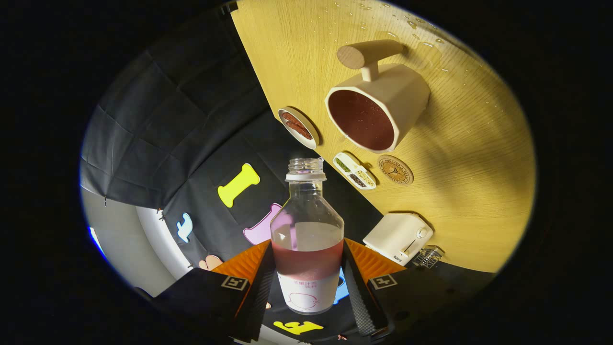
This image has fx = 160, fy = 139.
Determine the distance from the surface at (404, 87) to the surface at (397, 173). Approximately 11.0 in.
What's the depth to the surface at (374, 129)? Approximately 6.5 in.
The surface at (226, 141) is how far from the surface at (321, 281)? Approximately 45.6 in.
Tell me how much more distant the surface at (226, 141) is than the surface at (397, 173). Approximately 26.0 in.
